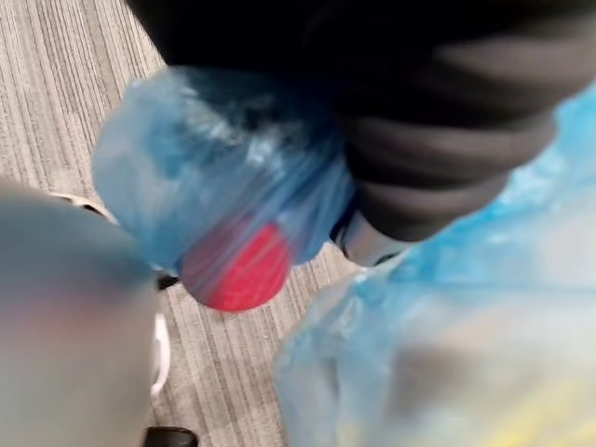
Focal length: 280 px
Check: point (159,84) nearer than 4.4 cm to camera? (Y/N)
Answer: N
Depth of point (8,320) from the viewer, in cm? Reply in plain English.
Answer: Point (8,320) has a depth from the camera of 9.9 cm.
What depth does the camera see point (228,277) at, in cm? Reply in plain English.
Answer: In this image, the depth of point (228,277) is roughly 7.4 cm.
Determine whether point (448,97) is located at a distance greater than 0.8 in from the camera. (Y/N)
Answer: Y
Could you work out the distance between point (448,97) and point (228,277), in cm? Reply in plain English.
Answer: A straight line from point (448,97) to point (228,277) would be 6.2 cm long.
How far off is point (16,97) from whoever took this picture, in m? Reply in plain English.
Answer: Point (16,97) is at a depth of 0.489 m.
